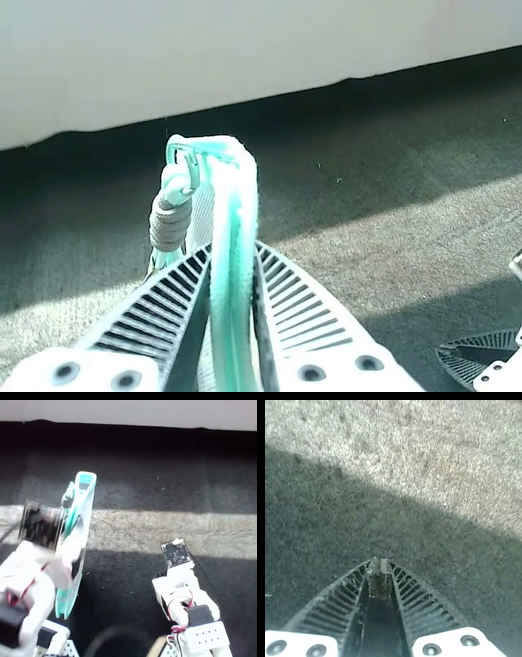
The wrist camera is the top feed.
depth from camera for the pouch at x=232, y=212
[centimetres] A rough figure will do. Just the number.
12
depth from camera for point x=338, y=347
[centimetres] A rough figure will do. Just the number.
8
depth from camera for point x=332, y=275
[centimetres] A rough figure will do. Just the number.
76
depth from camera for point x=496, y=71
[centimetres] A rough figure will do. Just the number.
109
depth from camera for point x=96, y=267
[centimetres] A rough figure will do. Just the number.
76
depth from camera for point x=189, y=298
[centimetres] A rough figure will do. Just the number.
10
